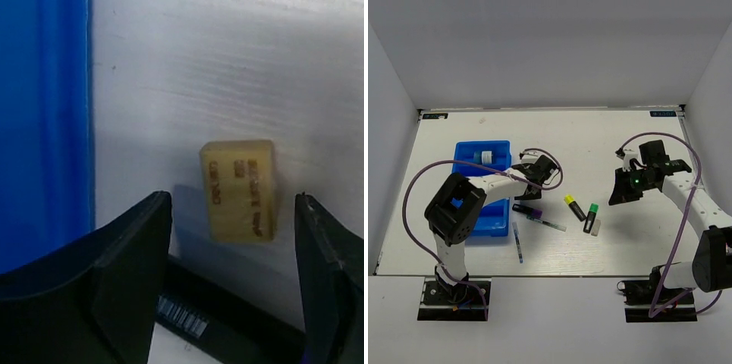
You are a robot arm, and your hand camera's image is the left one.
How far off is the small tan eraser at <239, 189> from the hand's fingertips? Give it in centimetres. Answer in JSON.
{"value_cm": 1.0}
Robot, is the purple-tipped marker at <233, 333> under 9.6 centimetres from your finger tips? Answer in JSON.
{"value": true}
